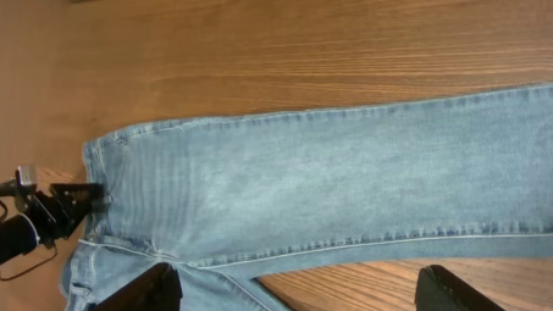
Determine if the denim at <535, 171> is positioned left of the end effector. Return a boolean. false
How far does the hand have to reach forward to get level with the denim at <535, 171>? Round it. approximately 0.26 m
